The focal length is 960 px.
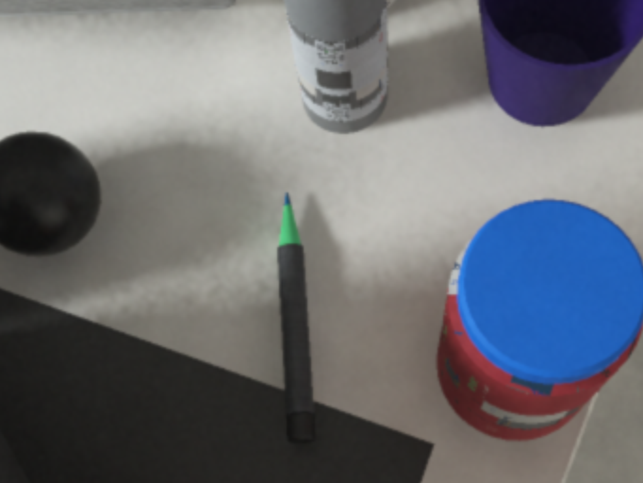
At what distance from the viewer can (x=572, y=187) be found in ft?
1.764

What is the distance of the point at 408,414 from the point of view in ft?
1.634

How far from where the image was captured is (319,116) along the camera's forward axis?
1.800 feet

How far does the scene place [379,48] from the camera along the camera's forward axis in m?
0.498

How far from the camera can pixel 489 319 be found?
0.374m

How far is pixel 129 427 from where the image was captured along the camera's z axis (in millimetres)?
506

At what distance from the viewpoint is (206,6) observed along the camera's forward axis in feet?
1.939

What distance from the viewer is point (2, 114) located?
58.0cm

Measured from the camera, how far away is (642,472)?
1.336 m
